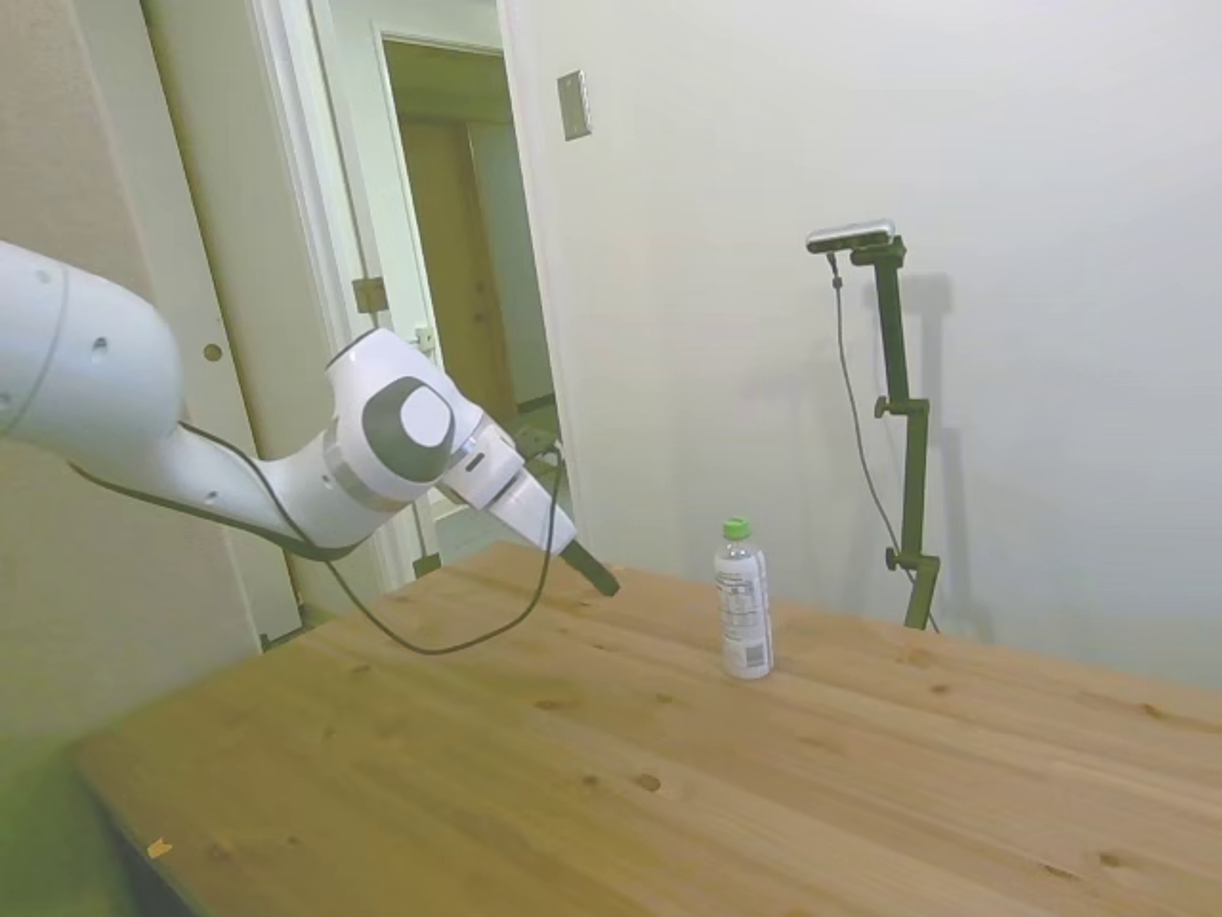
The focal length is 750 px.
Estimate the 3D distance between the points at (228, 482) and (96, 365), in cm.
18.0
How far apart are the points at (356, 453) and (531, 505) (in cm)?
16.1
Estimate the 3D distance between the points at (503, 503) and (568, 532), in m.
0.07
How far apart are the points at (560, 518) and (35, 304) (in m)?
0.41
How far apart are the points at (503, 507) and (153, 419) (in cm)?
28.9
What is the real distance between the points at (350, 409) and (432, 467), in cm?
8.1
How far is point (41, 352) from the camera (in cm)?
40.8
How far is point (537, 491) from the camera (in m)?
0.68
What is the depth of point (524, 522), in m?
0.68
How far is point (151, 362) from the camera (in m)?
0.46
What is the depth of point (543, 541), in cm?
68.5
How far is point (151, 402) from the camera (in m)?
0.46
